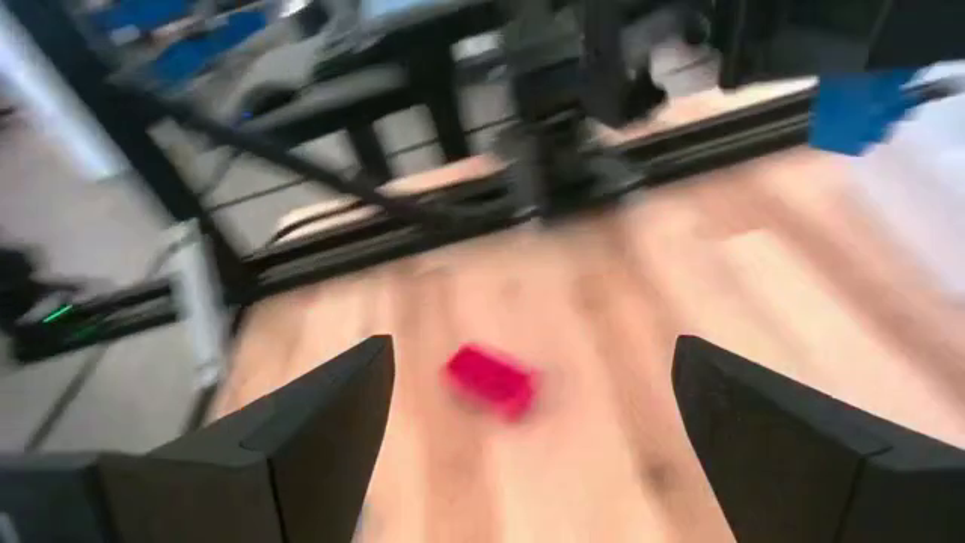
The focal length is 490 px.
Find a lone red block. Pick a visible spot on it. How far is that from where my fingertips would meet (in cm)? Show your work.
Where the fingertips would meet: at (536, 357), depth ≈ 10.9 cm
Lone red block: at (493, 379), depth ≈ 34.4 cm
Forward = object depth − fingertip depth = 34.4 − 10.9 = 23.5 cm
Right of the fingertips ≈ -0.7 cm
Down from the fingertips ≈ 5.5 cm
Straight-line distance = √(forward² + right² + down²) = √(23.5² + (-0.7)² + 5.5²) = 24.1 cm
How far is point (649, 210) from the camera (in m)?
0.48
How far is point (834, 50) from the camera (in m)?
0.16
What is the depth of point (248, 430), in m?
0.06
